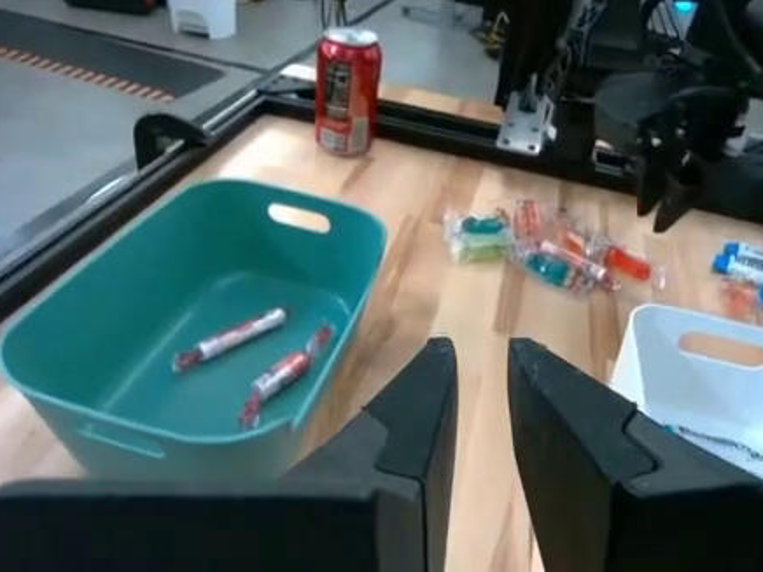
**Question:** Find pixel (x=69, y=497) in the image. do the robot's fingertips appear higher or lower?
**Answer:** higher

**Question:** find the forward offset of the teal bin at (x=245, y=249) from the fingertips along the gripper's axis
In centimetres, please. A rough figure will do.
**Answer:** 30 centimetres

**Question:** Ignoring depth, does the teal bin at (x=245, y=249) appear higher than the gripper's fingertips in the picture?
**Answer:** yes

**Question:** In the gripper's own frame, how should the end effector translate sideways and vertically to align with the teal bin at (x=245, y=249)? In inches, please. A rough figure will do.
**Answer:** left 6 inches; down 3 inches

